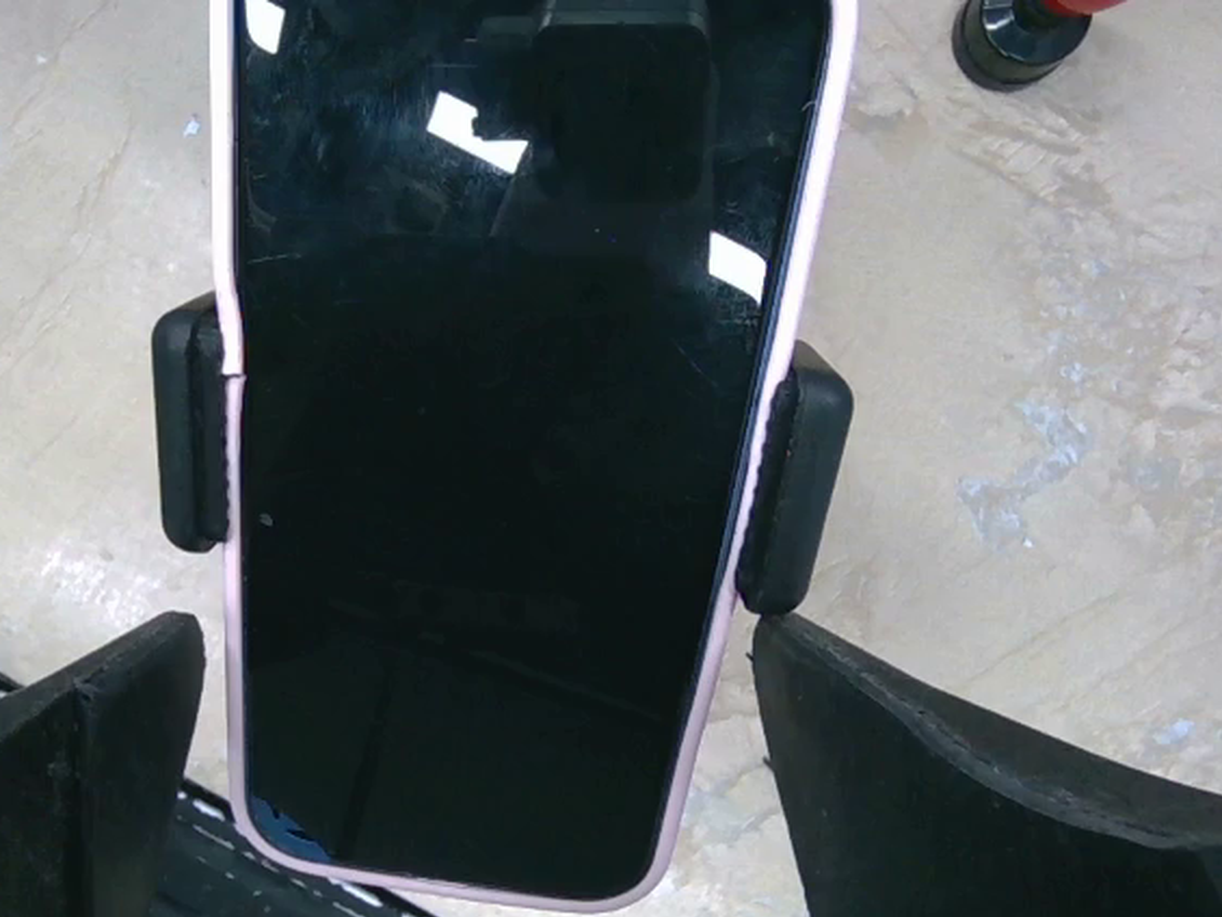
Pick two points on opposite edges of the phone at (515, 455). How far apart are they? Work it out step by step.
True span ≈ 7.3 cm
Edge pixels: (228, 455), (758, 455)
Span in pixels = 758 − 228 = 530 px
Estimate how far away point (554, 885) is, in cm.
15.9
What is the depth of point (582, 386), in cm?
12.6
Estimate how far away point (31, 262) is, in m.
0.36
